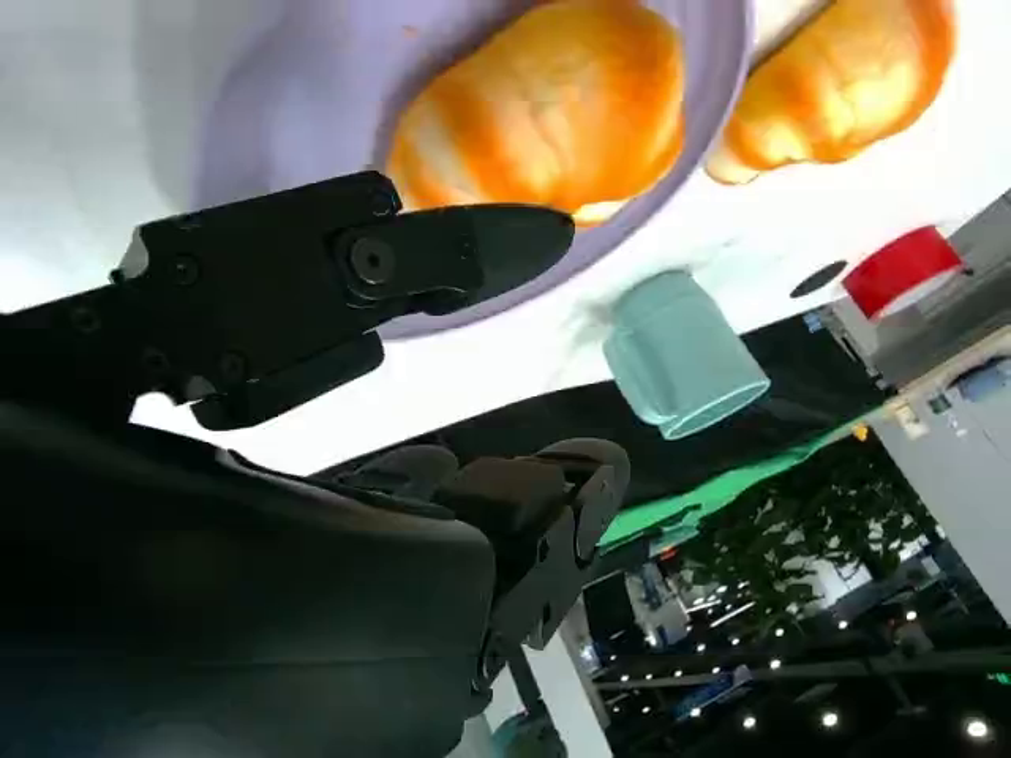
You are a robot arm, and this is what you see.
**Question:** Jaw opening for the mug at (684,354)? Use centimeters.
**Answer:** Width-wise, the mug at (684,354) comes in at 8.5 centimeters.

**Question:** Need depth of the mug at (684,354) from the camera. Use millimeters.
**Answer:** The depth of the mug at (684,354) is 397 millimeters.

